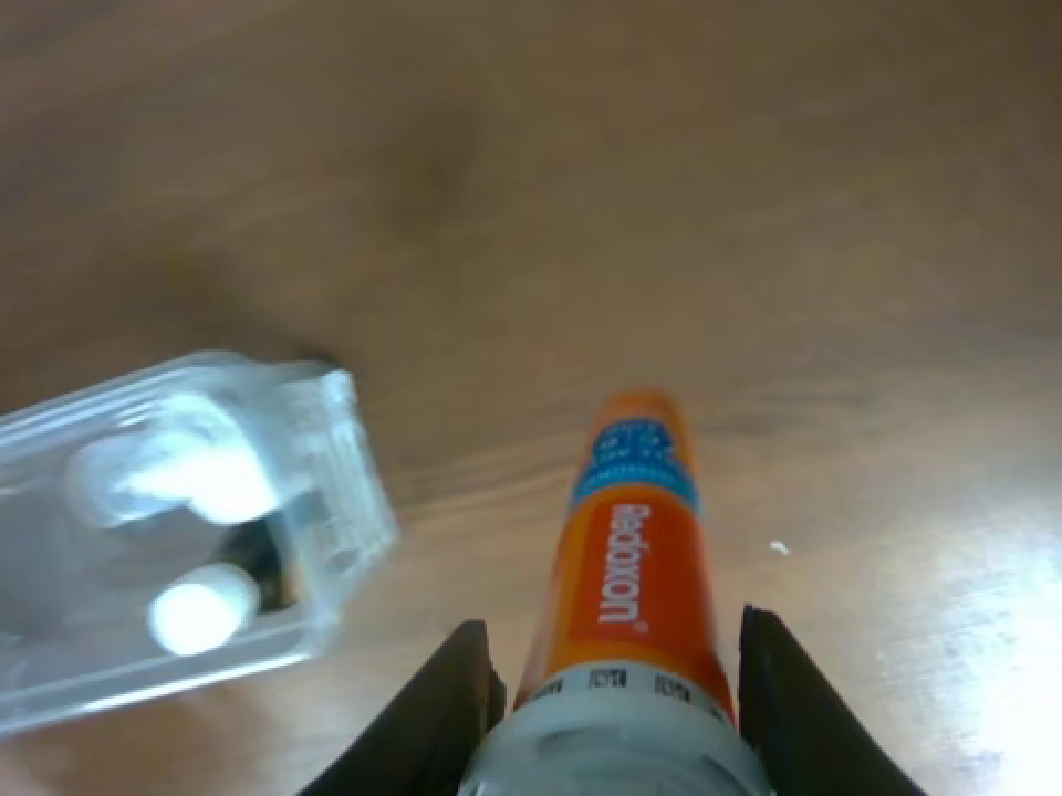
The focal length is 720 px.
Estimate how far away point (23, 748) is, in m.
0.45
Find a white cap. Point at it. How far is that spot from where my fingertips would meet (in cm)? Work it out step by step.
Where the fingertips would meet: pixel (584, 659), depth ≈ 9.5 cm
White cap: pixel (206, 604), depth ≈ 28.1 cm
Forward = object depth - fingertip depth = 28.1 - 9.5 = 18.6 cm
Right of the fingertips ≈ -15.0 cm
Down from the fingertips ≈ 4.8 cm
Total distance = √(forward² + right² + down²) = √(18.6² + (-15.0)² + 4.8²) = 24.4 cm
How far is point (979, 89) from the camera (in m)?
0.31
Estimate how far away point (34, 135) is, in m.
0.39
